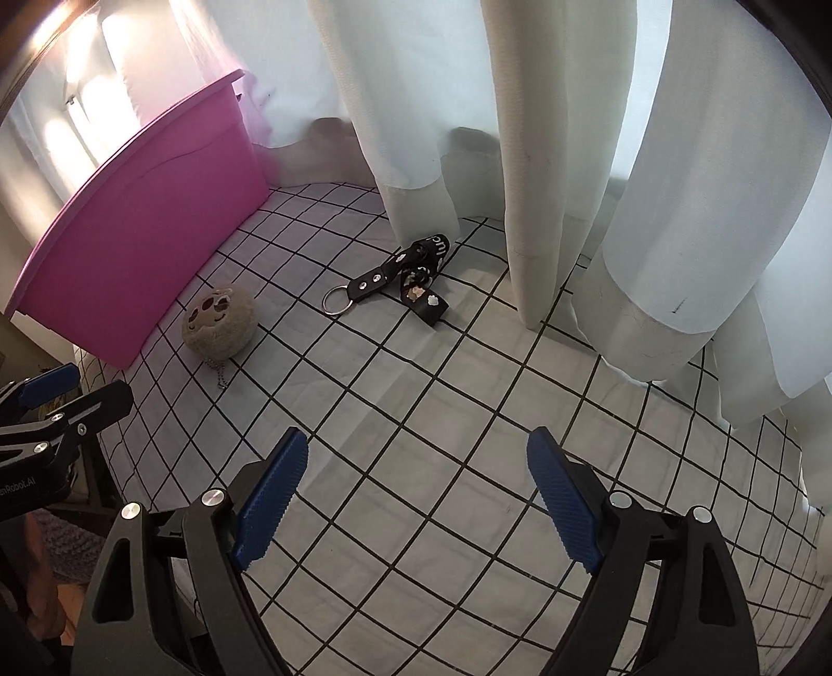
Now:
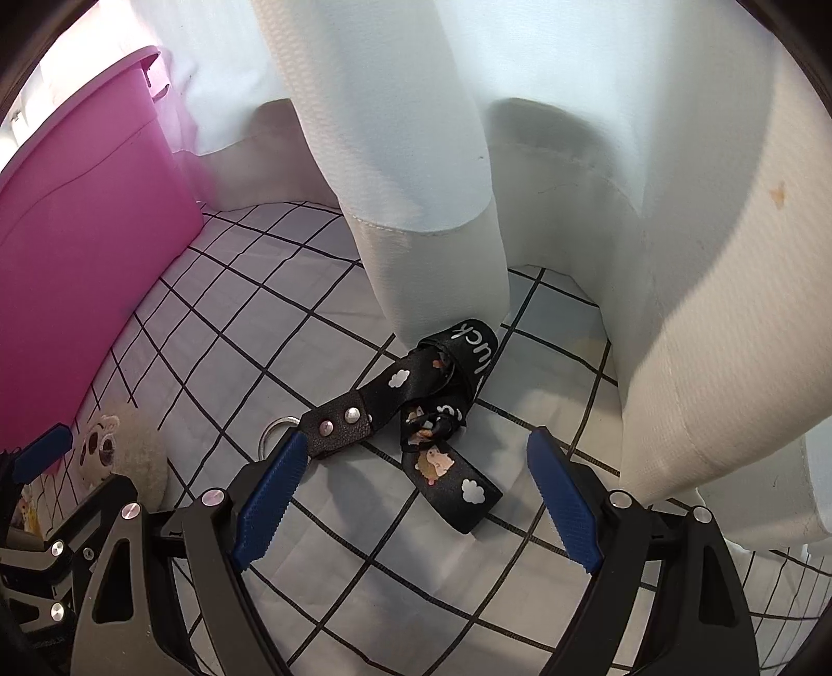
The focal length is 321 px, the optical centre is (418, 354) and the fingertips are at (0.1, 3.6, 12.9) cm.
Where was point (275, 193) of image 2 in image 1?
[322, 177]
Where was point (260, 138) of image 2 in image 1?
[315, 140]
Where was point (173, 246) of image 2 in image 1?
[248, 208]
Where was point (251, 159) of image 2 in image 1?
[308, 153]
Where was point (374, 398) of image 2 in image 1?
[387, 269]
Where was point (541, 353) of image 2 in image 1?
[477, 254]
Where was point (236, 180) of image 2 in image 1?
[296, 166]
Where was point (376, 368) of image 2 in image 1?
[390, 258]
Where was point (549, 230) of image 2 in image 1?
[487, 194]
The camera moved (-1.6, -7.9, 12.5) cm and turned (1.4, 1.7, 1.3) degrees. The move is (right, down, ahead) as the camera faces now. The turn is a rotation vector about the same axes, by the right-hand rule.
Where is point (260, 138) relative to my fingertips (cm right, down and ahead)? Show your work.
Same point in image 1: (315, 140)
Lens distortion: too large to triangulate
Estimated depth ≈ 18.0 cm
Right of the camera ≈ -12.0 cm
Down from the camera ≈ -16.4 cm
Offset = (right, down, depth) − fingertips = (-12.0, -16.4, 18.0) − (0.1, 3.6, 12.9) = (-12.1, -20.0, 5.1) cm
Is that point where the fingertips would close? no
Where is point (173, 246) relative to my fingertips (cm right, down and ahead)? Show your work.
Same point in image 1: (248, 208)
Lens distortion: too large to triangulate
Estimated depth ≈ 20.6 cm
Right of the camera ≈ -21.2 cm
Down from the camera ≈ -9.4 cm
Offset = (right, down, depth) − fingertips = (-21.2, -9.4, 20.6) − (0.1, 3.6, 12.9) = (-21.3, -13.0, 7.7) cm
Is that point where the fingertips would close? no
